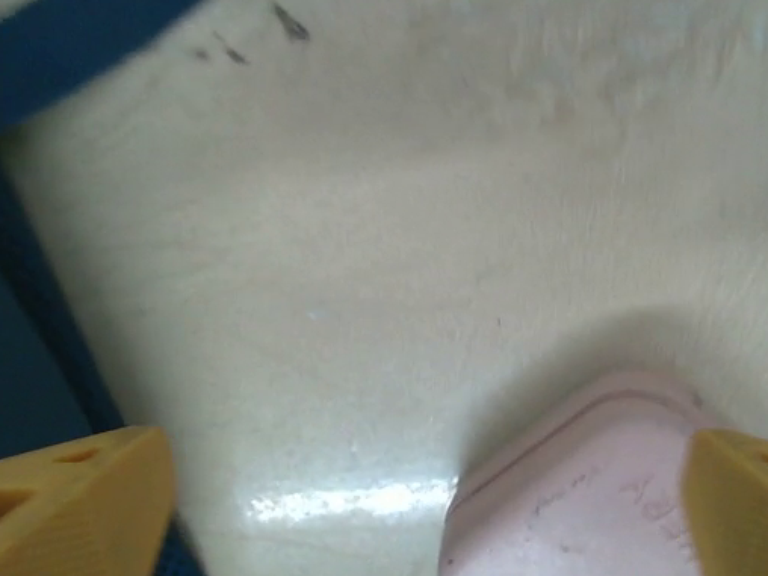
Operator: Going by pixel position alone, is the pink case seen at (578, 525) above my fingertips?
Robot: No.
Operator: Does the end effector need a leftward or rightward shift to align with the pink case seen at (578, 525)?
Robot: That's right.
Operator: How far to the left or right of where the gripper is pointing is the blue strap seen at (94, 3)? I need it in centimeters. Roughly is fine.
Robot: Something like 8 cm left.
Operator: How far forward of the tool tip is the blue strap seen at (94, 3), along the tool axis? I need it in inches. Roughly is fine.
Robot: The blue strap seen at (94, 3): 4 in.
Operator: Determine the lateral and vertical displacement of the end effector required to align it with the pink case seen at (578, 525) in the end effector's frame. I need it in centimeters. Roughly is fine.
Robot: Move the gripper 3 cm right and 3 cm down.
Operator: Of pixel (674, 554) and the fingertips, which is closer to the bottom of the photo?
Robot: Pixel (674, 554) is nearer the bottom of the photo than the fingertips.
